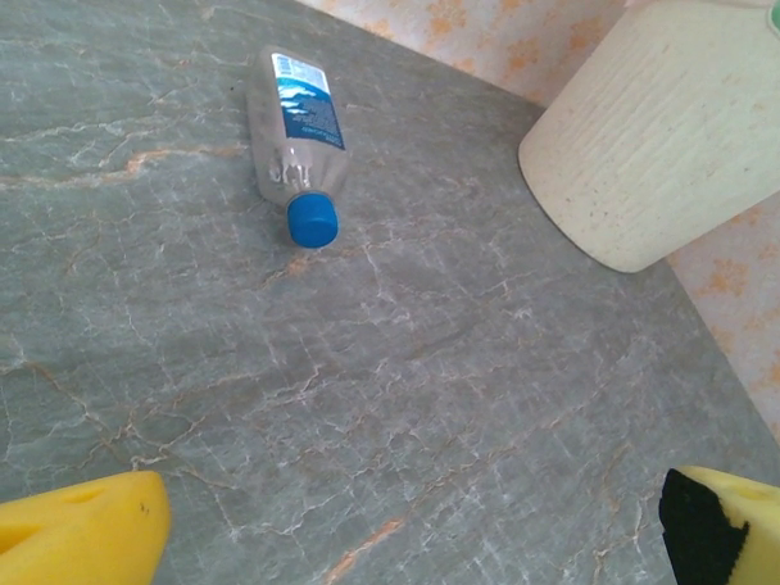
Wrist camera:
[request] Does reaching the bottle at pixel 298,146 mean moving the hand left or right?
[reply] left
[request] What's the fingertip-to-target distance if the target is the blue cap at pixel 312,214 in centimetres?
[reply] 23.4 cm
[request] Tell me the sideways distance I'd have to cover to line up with the blue label at pixel 309,112. In centimetres, please.
[reply] left: 6.7 cm
[request] End effector frame, image vertical: up or down toward the bottle at pixel 298,146?
[reply] up
